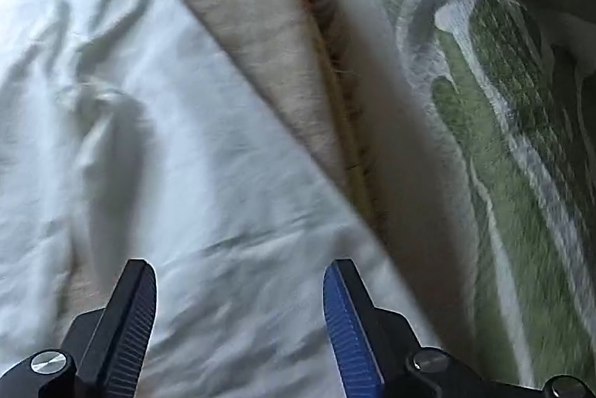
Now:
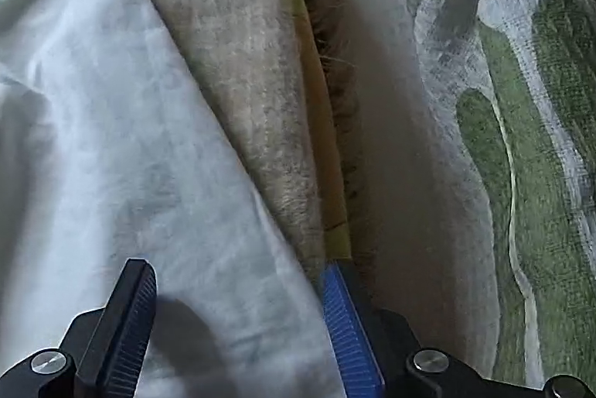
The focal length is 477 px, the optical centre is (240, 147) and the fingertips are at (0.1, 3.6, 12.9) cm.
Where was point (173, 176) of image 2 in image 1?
[246, 137]
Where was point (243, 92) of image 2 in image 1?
[283, 89]
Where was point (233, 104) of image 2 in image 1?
[277, 97]
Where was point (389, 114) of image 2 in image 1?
[387, 106]
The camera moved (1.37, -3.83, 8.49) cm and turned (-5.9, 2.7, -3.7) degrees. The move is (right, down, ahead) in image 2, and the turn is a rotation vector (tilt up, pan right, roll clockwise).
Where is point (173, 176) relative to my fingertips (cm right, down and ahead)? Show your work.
Same point in image 1: (246, 137)
Lens distortion: small
Without the rotation = (246, 137) rotated by (5.9, -2.7, 3.7) degrees = (226, 87)
Disparity in y = 87 - 176 = -89 px
Pixels from centre = 87 - 147 = -60 px
Depth = (focal length * move down - pixels from centre * move ahead) / disparity = (477 * (-3.83) - (-60) * 8.49) / (-89) = (-1826.91 - (-509.4)) / (-89) = -1317.51 / (-89) = 14.8 cm
Right of the camera = (x - centre x) * depth / focal length = (173 - 240) * 14.8 / 477 = -2.1 cm
Down from the camera = (y - centre y) * depth / focal length = (176 - 147) * 14.8 / 477 = 0.9 cm
From the fingertips = (right, down, depth) - fingertips = (-2.1, 0.9, 14.8) - (0.1, 3.6, 12.9) = (-2.2, -2.7, 1.9) cm
Between the fingers? no
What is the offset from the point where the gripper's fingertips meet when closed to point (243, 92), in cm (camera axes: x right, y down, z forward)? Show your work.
Same point in image 1: (283, 89)
Lens distortion: small
Without the rotation = (283, 89) rotated by (5.9, -2.7, 3.7) degrees = (266, 41)
Disparity in y = 41 - 92 = -51 px
Pixels from centre = 41 - 147 = -106 px
Depth = (focal length * move down - pixels from centre * move ahead) / disparity = (477 * (-3.83) - (-106) * 8.49) / (-51) = (-1826.91 - (-899.94)) / (-51) = -926.97 / (-51) = 18.2 cm
Right of the camera = (x - centre x) * depth / focal length = (243 - 240) * 18.2 / 477 = 0.1 cm
Down from the camera = (y - centre y) * depth / focal length = (92 - 147) * 18.2 / 477 = -2.1 cm
From the fingertips = (right, down, depth) - fingertips = (0.1, -2.1, 18.2) - (0.1, 3.6, 12.9) = (0.0, -5.7, 5.3) cm
Between the fingers? no
